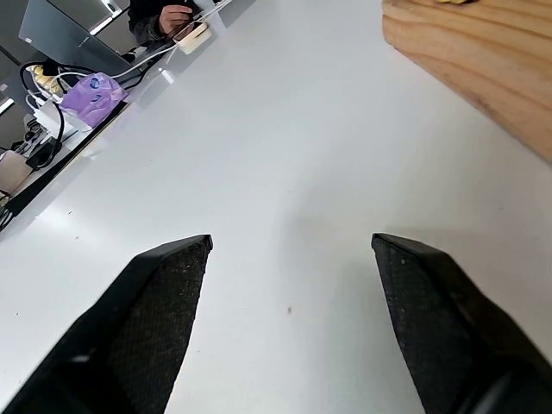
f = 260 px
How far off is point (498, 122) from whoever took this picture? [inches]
4.8
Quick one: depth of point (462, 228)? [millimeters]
100
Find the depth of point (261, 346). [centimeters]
10.9
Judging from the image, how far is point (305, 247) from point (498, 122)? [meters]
0.107
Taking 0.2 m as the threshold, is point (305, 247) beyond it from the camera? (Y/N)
N
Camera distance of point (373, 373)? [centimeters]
8.6
